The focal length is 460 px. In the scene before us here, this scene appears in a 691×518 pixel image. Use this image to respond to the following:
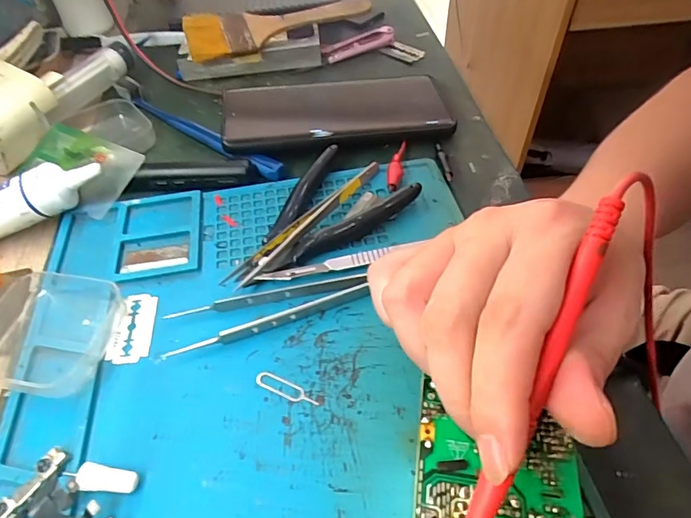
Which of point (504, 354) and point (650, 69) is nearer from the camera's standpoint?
point (504, 354)

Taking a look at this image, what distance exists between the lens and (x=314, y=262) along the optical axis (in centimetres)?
26.6

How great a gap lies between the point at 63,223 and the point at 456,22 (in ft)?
3.27

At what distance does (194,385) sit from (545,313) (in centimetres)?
16.1

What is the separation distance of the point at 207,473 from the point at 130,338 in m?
0.09

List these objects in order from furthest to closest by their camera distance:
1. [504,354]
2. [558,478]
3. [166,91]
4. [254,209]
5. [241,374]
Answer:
[166,91] > [254,209] > [241,374] > [558,478] > [504,354]

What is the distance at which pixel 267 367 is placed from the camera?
0.740ft

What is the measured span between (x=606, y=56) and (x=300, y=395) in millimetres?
1525

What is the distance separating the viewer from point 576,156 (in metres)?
1.00

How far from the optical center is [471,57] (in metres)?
1.12

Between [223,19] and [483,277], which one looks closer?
[483,277]

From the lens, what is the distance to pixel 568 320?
5.81 inches

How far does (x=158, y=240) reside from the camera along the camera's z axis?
11.16 inches

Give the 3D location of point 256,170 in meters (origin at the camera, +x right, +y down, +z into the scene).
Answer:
(-0.061, -0.060, 0.315)

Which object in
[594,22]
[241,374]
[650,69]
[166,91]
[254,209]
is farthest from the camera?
[650,69]

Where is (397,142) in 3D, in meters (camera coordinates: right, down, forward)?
(0.036, -0.082, 0.335)

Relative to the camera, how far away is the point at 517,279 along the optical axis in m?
0.15

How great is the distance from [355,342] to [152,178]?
0.602 ft

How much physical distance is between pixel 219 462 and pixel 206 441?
1.2 centimetres

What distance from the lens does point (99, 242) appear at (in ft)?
0.94

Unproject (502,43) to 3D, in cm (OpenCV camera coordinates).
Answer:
(35.7, -49.2, 109.3)

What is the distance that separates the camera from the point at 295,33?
1.337ft

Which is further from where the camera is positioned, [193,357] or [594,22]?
[594,22]
